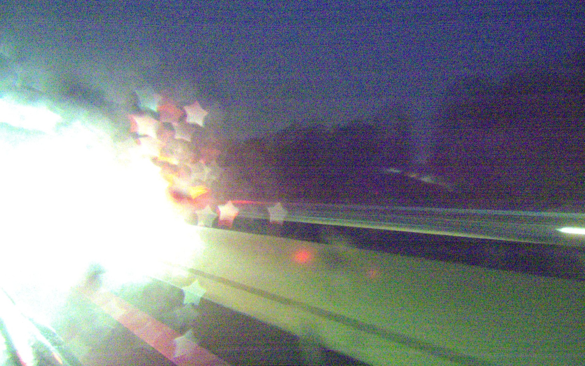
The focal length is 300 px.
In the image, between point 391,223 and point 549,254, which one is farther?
point 391,223

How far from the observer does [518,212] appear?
23102 millimetres

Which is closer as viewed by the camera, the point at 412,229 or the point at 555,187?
the point at 412,229

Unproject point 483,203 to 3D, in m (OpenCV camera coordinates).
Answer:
(17.87, 1.94, 27.74)

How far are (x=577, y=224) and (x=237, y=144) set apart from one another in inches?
1076

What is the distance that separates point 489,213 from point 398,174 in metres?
16.8

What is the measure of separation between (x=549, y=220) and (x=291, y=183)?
32359 millimetres

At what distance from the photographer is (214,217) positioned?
7.97 metres

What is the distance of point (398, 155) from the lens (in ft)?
135

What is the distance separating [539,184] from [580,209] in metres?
4.38

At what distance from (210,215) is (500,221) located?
24.6 m

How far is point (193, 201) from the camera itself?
5340cm

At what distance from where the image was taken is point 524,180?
28351 mm

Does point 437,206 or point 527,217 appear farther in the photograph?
point 437,206

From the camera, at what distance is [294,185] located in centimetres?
4720

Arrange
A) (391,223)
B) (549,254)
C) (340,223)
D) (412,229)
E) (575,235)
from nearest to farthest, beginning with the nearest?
(549,254) → (412,229) → (340,223) → (575,235) → (391,223)

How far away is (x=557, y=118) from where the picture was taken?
99.3 ft

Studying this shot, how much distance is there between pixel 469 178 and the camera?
3167 centimetres

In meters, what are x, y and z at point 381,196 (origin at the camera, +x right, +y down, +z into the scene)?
(10.87, 1.62, 35.23)

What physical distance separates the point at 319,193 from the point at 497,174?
2006 centimetres

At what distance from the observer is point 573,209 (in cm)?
2360

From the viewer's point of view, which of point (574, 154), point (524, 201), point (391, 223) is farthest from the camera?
point (574, 154)

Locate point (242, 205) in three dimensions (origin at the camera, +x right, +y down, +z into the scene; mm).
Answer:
(-6834, 3400, 45264)
